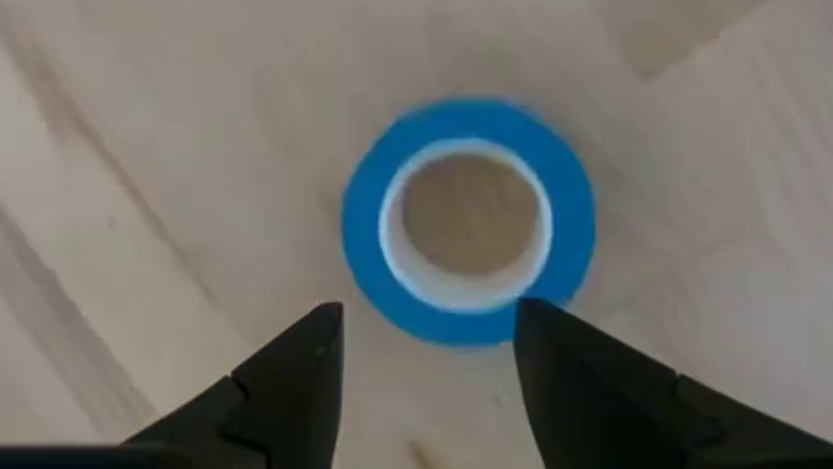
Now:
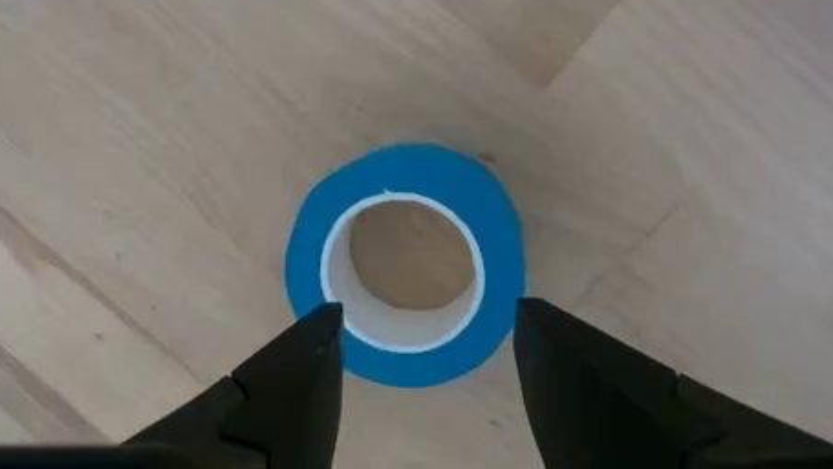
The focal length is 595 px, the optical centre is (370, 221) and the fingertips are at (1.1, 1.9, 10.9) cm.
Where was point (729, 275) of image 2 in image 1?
[774, 311]
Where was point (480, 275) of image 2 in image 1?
[545, 245]
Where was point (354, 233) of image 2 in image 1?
[412, 183]
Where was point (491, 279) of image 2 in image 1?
[554, 252]
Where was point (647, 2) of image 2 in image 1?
[775, 21]
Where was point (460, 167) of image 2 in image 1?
[543, 137]
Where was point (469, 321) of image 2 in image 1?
[520, 292]
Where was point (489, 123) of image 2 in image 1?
[581, 102]
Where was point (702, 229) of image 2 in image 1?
[761, 259]
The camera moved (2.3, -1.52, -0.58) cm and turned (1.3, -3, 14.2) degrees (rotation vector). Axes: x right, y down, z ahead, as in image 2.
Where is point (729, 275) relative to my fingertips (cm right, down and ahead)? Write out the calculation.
Match in image 1: (774, 311)
Lens distortion: small
With the camera's turn undone = (774, 311) rotated by (-1.3, 3, -14.2) degrees = (834, 218)
Shift in x = 834 - 729 = 105 px
Pixels from centre = 834 - 370 = 464 px
Depth = (focal length * move right - pixels from centre * move ahead) / shift = (595 * 2.3 - 464 * (-0.58)) / 105 = (1368.5 - (-269.12)) / 105 = 1637.62 / 105 = 15.6 cm
Right of the camera = (x - centre x) * depth / focal length = (729 - 370) * 15.6 / 595 = 9.4 cm
Down from the camera = (y - centre y) * depth / focal length = (275 - 221) * 15.6 / 595 = 1.4 cm
Offset = (right, down, depth) - fingertips = (9.4, 1.4, 15.6) - (1.1, 1.9, 10.9) = (8.3, -0.5, 4.7) cm
If I closed now, would that point be between the fingertips? no
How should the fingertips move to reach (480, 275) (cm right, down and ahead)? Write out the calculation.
Match in image 1: (545, 245)
Lens distortion: small
With the camera's turn undone = (545, 245) rotated by (-1.3, 3, -14.2) degrees = (581, 211)
Shift in x = 581 - 480 = 101 px
Pixels from centre = 581 - 370 = 211 px
Depth = (focal length * move right - pixels from centre * move ahead) / shift = (595 * 2.3 - 211 * (-0.58)) / 101 = (1368.5 - (-122.38)) / 101 = 1490.88 / 101 = 14.8 cm
Right of the camera = (x - centre x) * depth / focal length = (480 - 370) * 14.8 / 595 = 2.7 cm
Down from the camera = (y - centre y) * depth / focal length = (275 - 221) * 14.8 / 595 = 1.3 cm
Offset = (right, down, depth) - fingertips = (2.7, 1.3, 14.8) - (1.1, 1.9, 10.9) = (1.6, -0.6, 3.9) cm
If I closed now, would that point be between the fingertips? no
